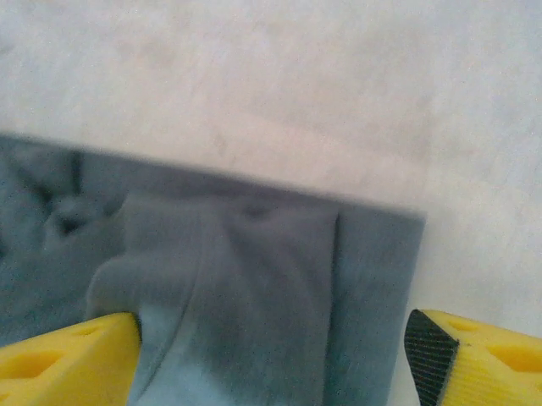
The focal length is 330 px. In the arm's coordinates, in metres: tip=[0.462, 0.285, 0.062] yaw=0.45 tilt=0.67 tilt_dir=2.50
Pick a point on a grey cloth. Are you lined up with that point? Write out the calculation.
Grey cloth: at (266, 293)
Spot straight below the gripper: (288, 318)
Offset right in the picture ≈ -0.006 m
Offset up in the picture ≈ 0.008 m
Picture right, in the arm's axes = (cos(yaw), sin(yaw)) = (cos(0.45), sin(0.45)) = (0.900, 0.435)
Picture up, in the arm's axes = (-sin(yaw), cos(yaw)) = (-0.435, 0.900)
Move = offset right * picture right + offset up * picture up = -0.006 * (0.900, 0.435) + 0.008 * (-0.435, 0.900) = (-0.009, 0.005) m
New position = tip + move = (0.462, 0.285) + (-0.009, 0.005) = (0.453, 0.290) m
Distance to move = sqrt((-0.009)^2 + 0.005^2) = 0.010 m
Lined up (within 0.02 m)? 0.010 < 0.02, so yes
